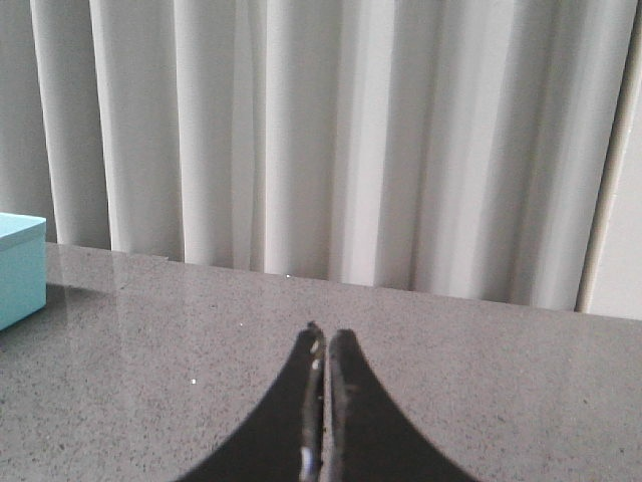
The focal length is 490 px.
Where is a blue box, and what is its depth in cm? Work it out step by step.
Location: (23, 273)
Endpoints: (23, 216), (23, 317)
Apparent size = 317 - 216 = 101 px
True size ≈ 11.2 cm
Distance = focal length · true size / apparent size = 490 · 11.2 / 101 = 54.3 cm
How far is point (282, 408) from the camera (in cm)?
8.0
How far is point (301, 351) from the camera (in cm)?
10.0
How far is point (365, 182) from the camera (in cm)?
64.5
